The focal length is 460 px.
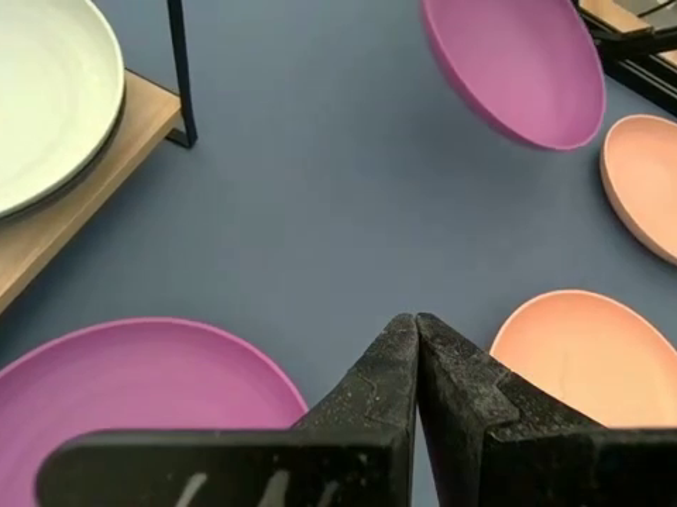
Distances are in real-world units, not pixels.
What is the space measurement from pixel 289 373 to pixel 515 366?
0.537 feet

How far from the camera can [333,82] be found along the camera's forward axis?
0.428 meters

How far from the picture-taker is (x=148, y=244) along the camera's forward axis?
0.321 metres

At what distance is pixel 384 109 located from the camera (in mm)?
426

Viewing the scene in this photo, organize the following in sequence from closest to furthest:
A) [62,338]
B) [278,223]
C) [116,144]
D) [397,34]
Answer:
[62,338]
[116,144]
[278,223]
[397,34]

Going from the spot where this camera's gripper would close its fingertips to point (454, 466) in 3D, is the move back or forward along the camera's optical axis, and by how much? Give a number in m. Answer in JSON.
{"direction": "back", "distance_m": 0.036}

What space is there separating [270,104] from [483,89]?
0.178 meters

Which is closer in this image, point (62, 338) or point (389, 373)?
point (389, 373)

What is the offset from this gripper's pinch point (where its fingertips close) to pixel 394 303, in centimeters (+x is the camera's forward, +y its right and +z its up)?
(23.0, 2.2, -1.7)

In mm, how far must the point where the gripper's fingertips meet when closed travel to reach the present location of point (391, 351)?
30

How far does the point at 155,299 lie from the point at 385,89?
0.926 ft

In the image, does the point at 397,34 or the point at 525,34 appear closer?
the point at 525,34

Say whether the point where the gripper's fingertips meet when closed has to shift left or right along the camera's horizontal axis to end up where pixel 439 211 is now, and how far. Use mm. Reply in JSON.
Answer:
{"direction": "right", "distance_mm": 67}

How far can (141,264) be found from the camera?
0.314 m

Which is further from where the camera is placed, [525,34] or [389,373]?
[525,34]

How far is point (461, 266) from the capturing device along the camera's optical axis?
36.4 cm

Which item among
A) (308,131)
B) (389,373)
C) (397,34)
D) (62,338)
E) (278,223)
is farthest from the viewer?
(397,34)

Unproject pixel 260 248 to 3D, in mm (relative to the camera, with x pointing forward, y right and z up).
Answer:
(336, -55, 3)

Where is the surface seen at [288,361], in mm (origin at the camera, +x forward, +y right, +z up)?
(303, -32, -71)

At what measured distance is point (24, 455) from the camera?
0.247 meters

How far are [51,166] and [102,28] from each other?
0.091m

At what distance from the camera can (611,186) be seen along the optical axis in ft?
1.370

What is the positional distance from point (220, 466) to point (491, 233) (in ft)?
1.248

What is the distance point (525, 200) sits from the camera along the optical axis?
412 mm

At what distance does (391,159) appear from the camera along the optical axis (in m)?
0.400

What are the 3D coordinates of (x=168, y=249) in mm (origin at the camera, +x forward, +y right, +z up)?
(322, -115, 2)

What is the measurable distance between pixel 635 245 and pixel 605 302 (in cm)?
10.7
